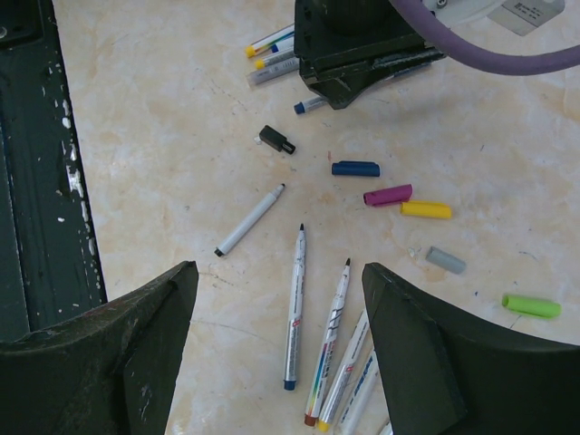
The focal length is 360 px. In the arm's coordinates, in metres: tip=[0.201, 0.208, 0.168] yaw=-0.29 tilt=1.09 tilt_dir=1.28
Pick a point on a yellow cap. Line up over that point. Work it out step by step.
Yellow cap: at (436, 210)
Spot straight below the gripper: (283, 285)
Gap right in the image ≈ 0.131 m
Gap up in the image ≈ 0.062 m
Image right, in the arm's axes = (cos(yaw), sin(yaw)) = (cos(-0.29), sin(-0.29)) = (0.958, -0.286)
Image up, in the arm's axes = (-sin(yaw), cos(yaw)) = (0.286, 0.958)
Move = gap right × image right + gap up × image up = 0.131 × (0.958, -0.286) + 0.062 × (0.286, 0.958) = (0.143, 0.022) m
New position = tip + move = (0.201, 0.208) + (0.143, 0.022) = (0.344, 0.230) m
Length of the move = √(0.143² + 0.022²) = 0.145 m
Lined up already (within 0.02 m)? 0.145 ≥ 0.02, so no
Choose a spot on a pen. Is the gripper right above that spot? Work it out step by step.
Pen: at (294, 313)
Spot straight below the gripper: (283, 285)
Gap right in the image ≈ 0.010 m
Gap up in the image ≈ -0.023 m
Image right, in the arm's axes = (cos(yaw), sin(yaw)) = (cos(-0.29), sin(-0.29)) = (0.958, -0.286)
Image up, in the arm's axes = (-sin(yaw), cos(yaw)) = (0.286, 0.958)
Move = gap right × image right + gap up × image up = 0.010 × (0.958, -0.286) + (-0.023) × (0.286, 0.958) = (0.003, -0.025) m
New position = tip + move = (0.201, 0.208) + (0.003, -0.025) = (0.204, 0.183) m
Length of the move = √(0.003² + (-0.025)²) = 0.025 m
Lined up (within 0.02 m)? 0.025 ≥ 0.02, so no
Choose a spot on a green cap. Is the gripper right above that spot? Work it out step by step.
Green cap: at (524, 305)
Spot straight below the gripper: (283, 285)
Gap right in the image ≈ 0.197 m
Gap up in the image ≈ -0.018 m
Image right, in the arm's axes = (cos(yaw), sin(yaw)) = (cos(-0.29), sin(-0.29)) = (0.958, -0.286)
Image up, in the arm's axes = (-sin(yaw), cos(yaw)) = (0.286, 0.958)
Move = gap right × image right + gap up × image up = 0.197 × (0.958, -0.286) + (-0.018) × (0.286, 0.958) = (0.184, -0.074) m
New position = tip + move = (0.201, 0.208) + (0.184, -0.074) = (0.385, 0.134) m
Length of the move = √(0.184² + (-0.074)²) = 0.198 m
Lined up (within 0.02 m)? 0.198 ≥ 0.02, so no
